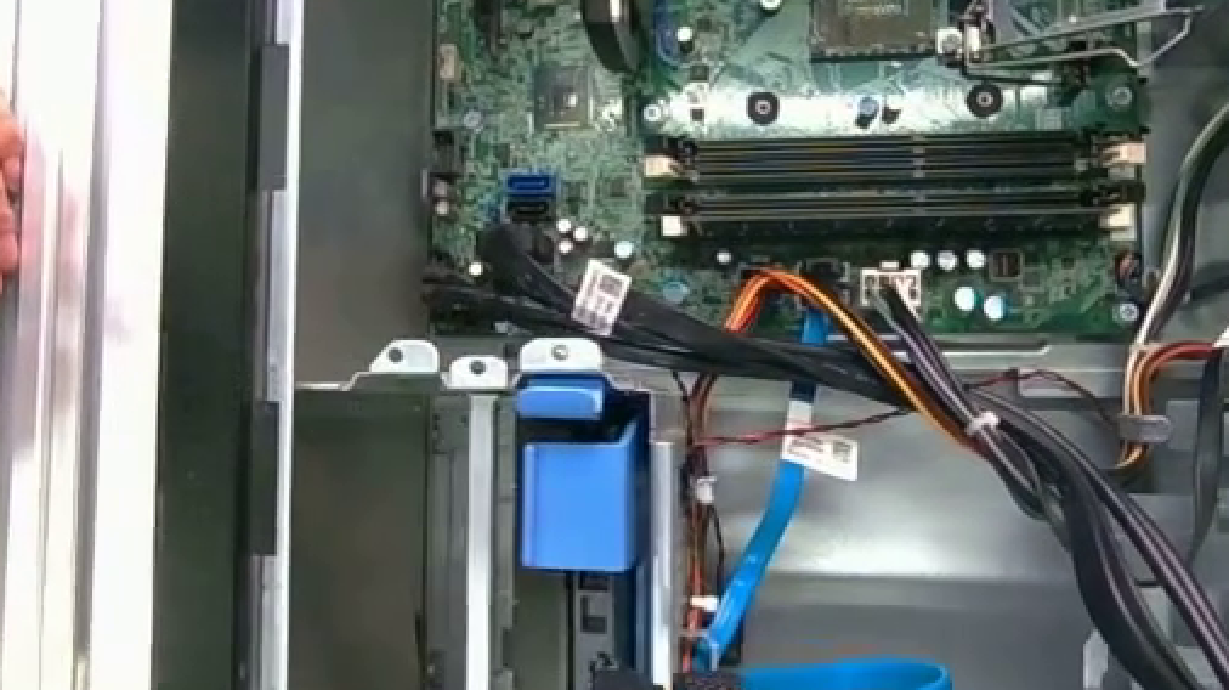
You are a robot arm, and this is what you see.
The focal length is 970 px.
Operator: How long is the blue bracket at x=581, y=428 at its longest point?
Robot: 0.040 meters.
